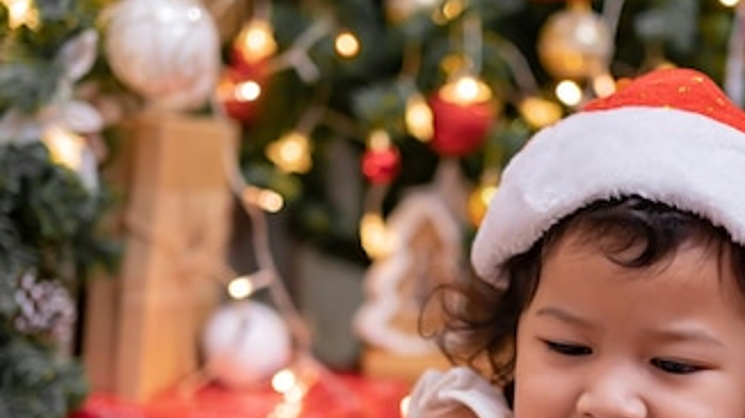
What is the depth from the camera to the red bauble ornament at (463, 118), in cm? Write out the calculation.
Opposite edges: (441, 92), (441, 155)
Actual size parallel to the image plane ≈ 9.1 cm
Size in the image = 155 − 92 = 63 px
Focal length ≈ 1520 px
Distance = focal length × actual size / size in the image = 1520 × 9.1 / 63 = 219.6 cm
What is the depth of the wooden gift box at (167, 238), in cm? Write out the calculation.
Opposite edges: (186, 114), (138, 397)
Actual size parallel to the image plane ≈ 36.5 cm
Size in the image = √((186 − 138)² + (397 − 114)²) = 287 px
Distance = focal length × actual size / size in the image = 1520 × 36.5 / 287 = 193.3 cm
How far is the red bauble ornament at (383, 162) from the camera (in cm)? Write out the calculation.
Opposite edges: (381, 145), (381, 185)
Actual size parallel to the image plane ≈ 5.9 cm
Size in the image = 185 − 145 = 40 px
Distance = focal length × actual size / size in the image = 1520 × 5.9 / 40 = 224.2 cm
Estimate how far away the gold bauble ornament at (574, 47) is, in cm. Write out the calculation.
Opposite edges: (577, 4), (577, 82)
Actual size parallel to the image plane ≈ 11.2 cm
Size in the image = 82 − 4 = 78 px
Distance = focal length × actual size / size in the image = 1520 × 11.2 / 78 = 218.3 cm
